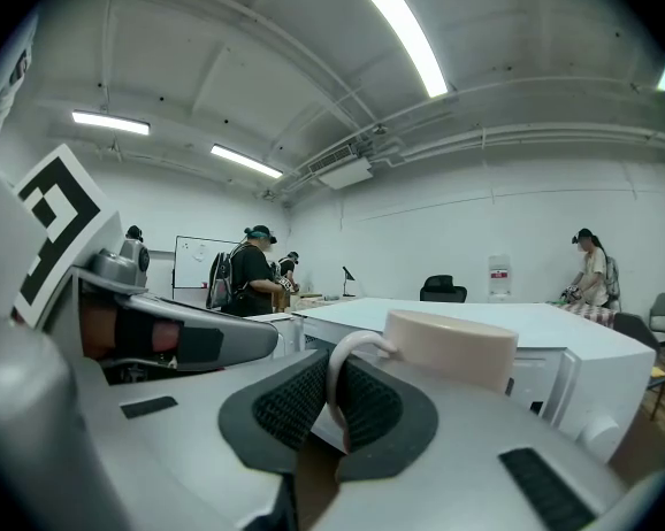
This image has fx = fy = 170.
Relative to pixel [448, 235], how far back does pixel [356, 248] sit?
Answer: Around 1.03 meters.
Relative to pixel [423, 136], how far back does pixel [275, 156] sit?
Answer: Around 0.80 meters.
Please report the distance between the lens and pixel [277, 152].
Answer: Around 2.96 meters.
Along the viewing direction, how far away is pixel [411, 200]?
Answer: Around 2.62 meters.
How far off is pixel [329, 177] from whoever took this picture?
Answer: Around 3.00 meters.
